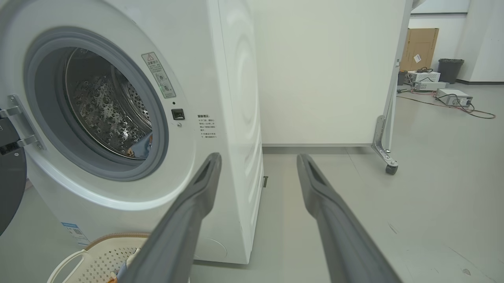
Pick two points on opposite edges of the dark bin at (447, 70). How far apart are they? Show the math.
Real span ~ 22.3 cm
Opposite edges: (438, 69), (458, 72)
Span in pixels = sqrt((458 - 438)**2 + (72 - 69)**2) = 20 px
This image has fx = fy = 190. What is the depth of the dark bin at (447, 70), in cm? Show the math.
Depth = focal length * real span / span in pixels = 190 * 22.3 / 20 = 211.8 cm
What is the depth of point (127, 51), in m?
0.314
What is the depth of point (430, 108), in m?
1.566
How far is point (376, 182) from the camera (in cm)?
81.3
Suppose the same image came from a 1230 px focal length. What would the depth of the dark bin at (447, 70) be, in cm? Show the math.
Depth = focal length * real span / span in pixels = 1230 * 22.3 / 20 = 1371.5 cm
